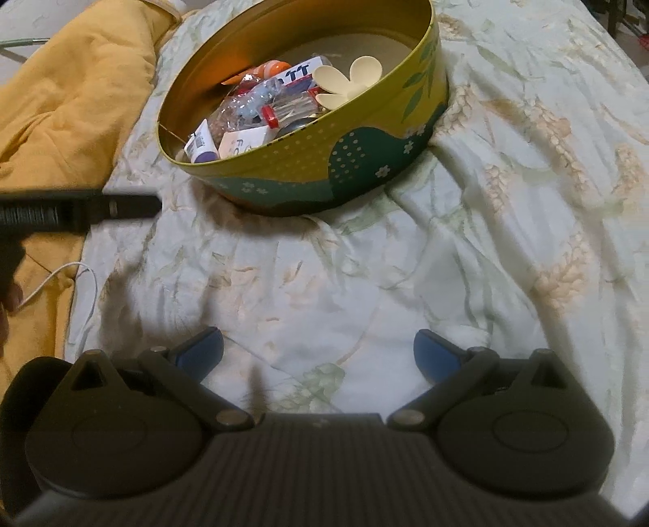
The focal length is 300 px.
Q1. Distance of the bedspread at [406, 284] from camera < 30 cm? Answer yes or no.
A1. yes

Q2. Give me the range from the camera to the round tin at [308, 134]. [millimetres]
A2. about 160 mm

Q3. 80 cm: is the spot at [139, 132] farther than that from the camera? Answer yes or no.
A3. no

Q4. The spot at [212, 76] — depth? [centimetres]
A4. about 30.5 cm

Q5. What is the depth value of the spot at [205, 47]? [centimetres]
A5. about 27.4 cm

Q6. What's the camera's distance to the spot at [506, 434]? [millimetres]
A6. about 44 mm

